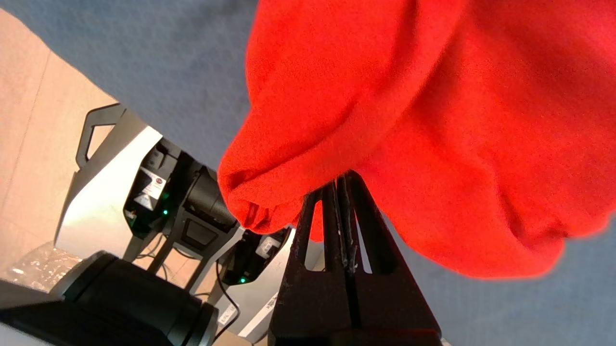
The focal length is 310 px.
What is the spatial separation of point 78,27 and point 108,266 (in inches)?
11.78

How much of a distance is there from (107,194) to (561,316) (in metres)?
0.737

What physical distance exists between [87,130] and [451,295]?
684mm

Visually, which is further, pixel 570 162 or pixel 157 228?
pixel 157 228

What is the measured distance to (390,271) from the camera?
81mm

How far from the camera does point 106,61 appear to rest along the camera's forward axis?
17.0 cm

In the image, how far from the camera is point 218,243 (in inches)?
27.03

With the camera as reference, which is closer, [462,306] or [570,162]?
[570,162]

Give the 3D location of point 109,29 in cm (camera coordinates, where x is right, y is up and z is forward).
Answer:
(-10.1, 7.4, 15.5)

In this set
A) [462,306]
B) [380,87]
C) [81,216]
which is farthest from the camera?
[81,216]

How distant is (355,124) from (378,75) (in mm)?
18

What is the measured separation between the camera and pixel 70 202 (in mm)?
664

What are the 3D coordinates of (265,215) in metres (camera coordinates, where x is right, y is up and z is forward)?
(-0.019, -0.018, 0.137)

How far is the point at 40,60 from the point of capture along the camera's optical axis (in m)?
0.786

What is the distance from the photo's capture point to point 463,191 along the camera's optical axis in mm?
128

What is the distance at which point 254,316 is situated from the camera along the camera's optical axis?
0.776m

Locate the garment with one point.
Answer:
(432, 120)

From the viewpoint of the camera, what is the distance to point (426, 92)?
4.50 inches
